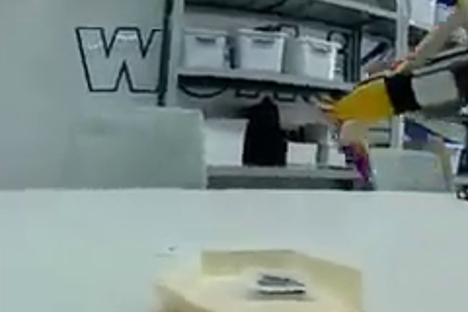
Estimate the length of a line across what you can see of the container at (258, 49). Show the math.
True size ≈ 28.5 cm
Edges: (235, 48), (284, 53)
Apparent size = sqrt((284 - 235)^2 + (53 - 48)^2) = 49 px
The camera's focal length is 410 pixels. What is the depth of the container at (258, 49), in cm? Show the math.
Distance = focal length * true size / apparent size = 410 * 28.5 / 49 = 238.5 cm
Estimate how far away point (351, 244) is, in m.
0.701
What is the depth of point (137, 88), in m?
2.651
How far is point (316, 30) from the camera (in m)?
2.960
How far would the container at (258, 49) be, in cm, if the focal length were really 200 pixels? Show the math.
Distance = focal length * true size / apparent size = 200 * 28.5 / 49 = 116.3 cm
